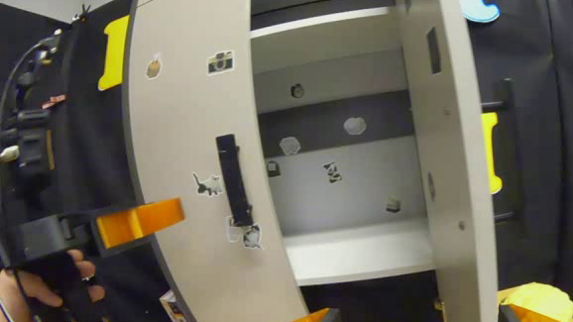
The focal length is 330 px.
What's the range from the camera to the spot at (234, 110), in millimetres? 454mm.
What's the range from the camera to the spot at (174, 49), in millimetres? 447mm.
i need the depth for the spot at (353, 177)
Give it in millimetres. 713mm.
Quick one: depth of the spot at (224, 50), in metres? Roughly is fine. 0.45m.
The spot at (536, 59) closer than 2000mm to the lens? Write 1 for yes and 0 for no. 1
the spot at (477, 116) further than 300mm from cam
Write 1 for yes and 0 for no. 0
